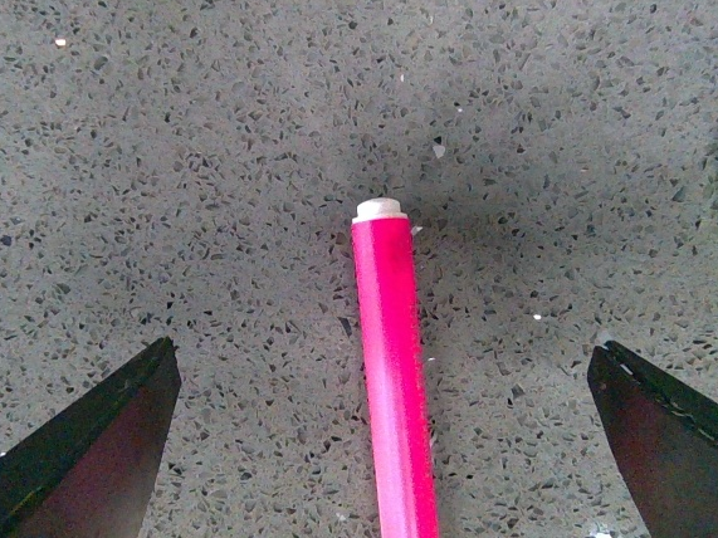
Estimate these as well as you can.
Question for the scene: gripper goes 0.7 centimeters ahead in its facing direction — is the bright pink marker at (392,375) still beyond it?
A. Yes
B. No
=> A
